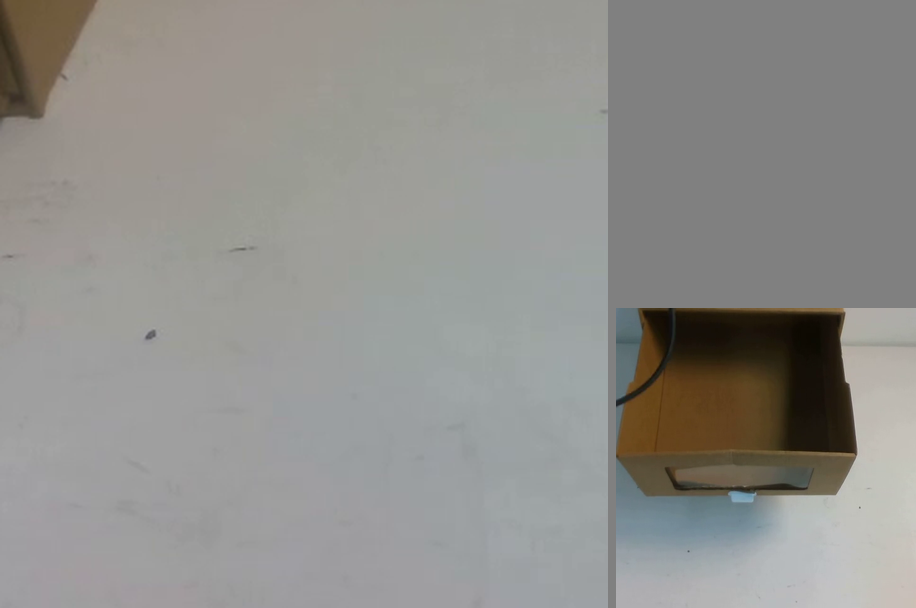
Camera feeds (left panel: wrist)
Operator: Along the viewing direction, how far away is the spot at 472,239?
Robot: About 354 millimetres
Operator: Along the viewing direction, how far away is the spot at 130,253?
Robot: About 369 millimetres
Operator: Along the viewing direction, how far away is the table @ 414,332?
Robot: About 324 millimetres
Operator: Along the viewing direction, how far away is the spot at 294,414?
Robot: About 305 millimetres
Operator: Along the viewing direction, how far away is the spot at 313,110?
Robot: About 424 millimetres
